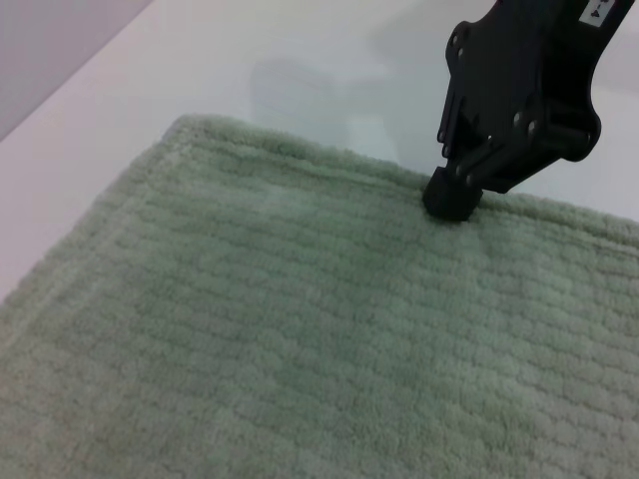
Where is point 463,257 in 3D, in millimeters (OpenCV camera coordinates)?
(67, 7, 271)

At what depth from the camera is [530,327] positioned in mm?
246

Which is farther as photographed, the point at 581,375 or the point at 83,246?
the point at 83,246

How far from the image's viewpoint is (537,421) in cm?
22.2

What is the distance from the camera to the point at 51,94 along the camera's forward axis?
0.37 m

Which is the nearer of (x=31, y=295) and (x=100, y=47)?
(x=31, y=295)

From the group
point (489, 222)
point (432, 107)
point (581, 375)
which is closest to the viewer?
point (581, 375)

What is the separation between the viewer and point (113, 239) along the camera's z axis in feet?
0.95

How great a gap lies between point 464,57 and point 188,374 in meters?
0.17

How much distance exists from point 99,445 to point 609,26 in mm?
232

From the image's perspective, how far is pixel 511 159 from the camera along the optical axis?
0.23 m

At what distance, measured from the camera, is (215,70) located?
381 millimetres

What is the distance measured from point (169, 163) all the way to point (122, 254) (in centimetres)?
6.1

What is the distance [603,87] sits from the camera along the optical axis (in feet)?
1.15

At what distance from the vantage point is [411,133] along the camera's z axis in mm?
333

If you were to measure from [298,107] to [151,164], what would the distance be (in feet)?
0.30

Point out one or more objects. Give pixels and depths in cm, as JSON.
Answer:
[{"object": "towel", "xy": [301, 340], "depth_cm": 24.9}]

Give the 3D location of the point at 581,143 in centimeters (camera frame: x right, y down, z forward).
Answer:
(9.4, -3.5, 21.5)
